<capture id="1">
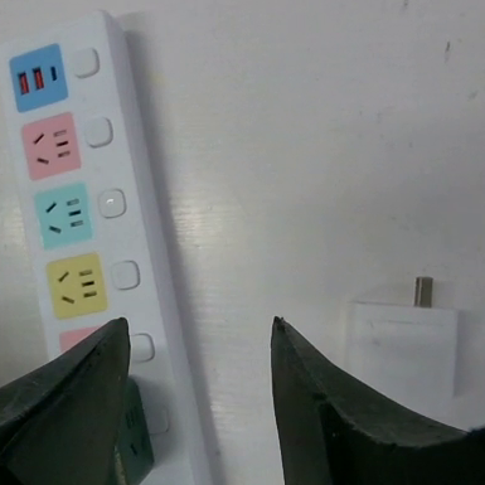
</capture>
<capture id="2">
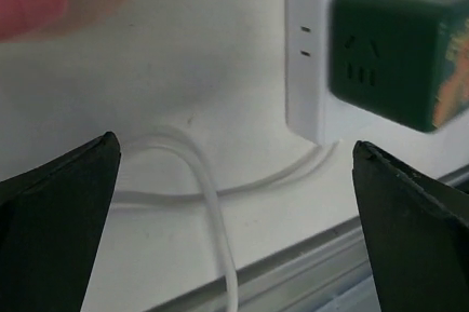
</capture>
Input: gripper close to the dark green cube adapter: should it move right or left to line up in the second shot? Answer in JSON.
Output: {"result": "right"}
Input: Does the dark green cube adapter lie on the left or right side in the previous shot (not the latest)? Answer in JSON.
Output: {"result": "left"}
